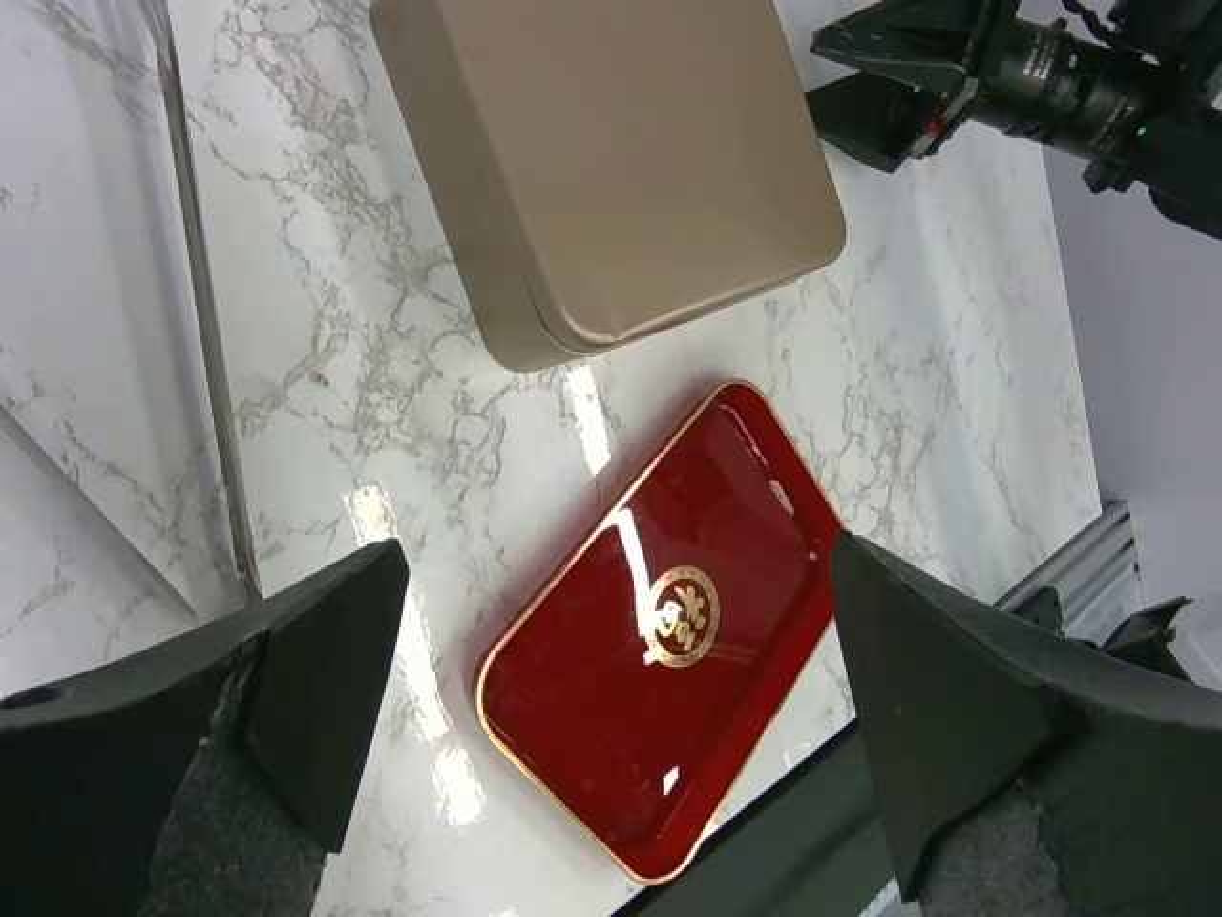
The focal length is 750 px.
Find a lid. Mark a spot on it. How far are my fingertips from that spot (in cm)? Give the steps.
Where the fingertips would meet: pixel (613, 555), depth ≈ 14.9 cm
Lid: pixel (634, 686), depth ≈ 39.4 cm
Forward = object depth - fingertip depth = 39.4 - 14.9 = 24.5 cm
Right of the fingertips ≈ 0.8 cm
Down from the fingertips ≈ 10.0 cm
Distance = √(forward² + right² + down²) = √(24.5² + 0.8² + 10.0²) = 26.5 cm
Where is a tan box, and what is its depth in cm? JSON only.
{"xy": [621, 157], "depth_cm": 31.7}
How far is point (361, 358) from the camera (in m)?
0.317
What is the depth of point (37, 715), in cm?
6.4
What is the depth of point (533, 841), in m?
0.358
